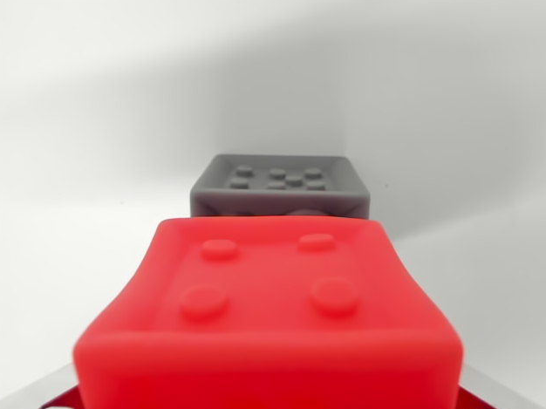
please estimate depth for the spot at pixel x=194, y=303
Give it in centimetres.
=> 7.1 centimetres
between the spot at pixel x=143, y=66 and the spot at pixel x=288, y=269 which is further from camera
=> the spot at pixel x=143, y=66
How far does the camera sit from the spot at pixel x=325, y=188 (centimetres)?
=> 14.0 centimetres
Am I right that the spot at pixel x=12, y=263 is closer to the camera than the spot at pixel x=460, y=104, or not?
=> no
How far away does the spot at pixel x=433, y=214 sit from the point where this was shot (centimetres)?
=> 18.4 centimetres
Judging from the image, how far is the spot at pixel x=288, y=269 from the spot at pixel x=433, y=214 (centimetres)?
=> 11.8 centimetres
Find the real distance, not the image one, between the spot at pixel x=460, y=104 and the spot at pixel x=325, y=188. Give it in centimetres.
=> 7.2 centimetres
